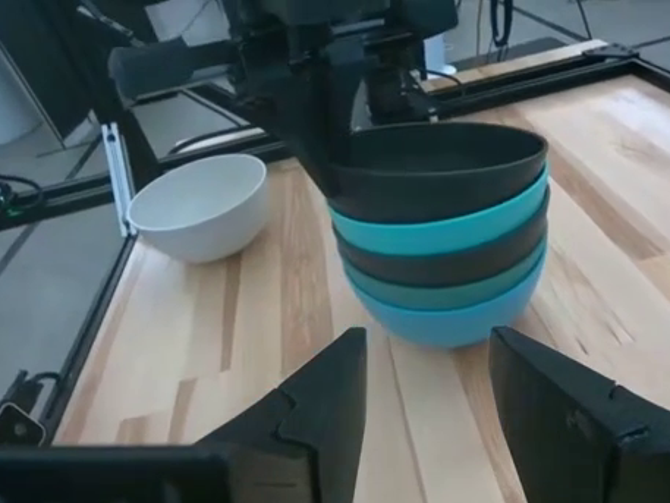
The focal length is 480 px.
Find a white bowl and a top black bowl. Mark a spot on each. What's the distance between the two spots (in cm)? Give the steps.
White bowl: pixel (194, 207), depth ≈ 56.5 cm
Top black bowl: pixel (434, 159), depth ≈ 35.2 cm
Difference in the image plane ≈ 26.2 cm
Depth difference = 56.5 − 35.2 = 21.3 cm
Total distance = √(difference in the image plane² + depth difference²) = √(26.2² + 21.3²) = 33.8 cm
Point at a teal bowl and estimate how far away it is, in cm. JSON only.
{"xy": [421, 298], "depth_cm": 29.1}
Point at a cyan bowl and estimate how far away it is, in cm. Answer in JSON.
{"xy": [442, 236], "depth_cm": 26.6}
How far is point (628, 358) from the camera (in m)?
0.34
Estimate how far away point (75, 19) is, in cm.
54.7
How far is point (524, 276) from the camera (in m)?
0.30
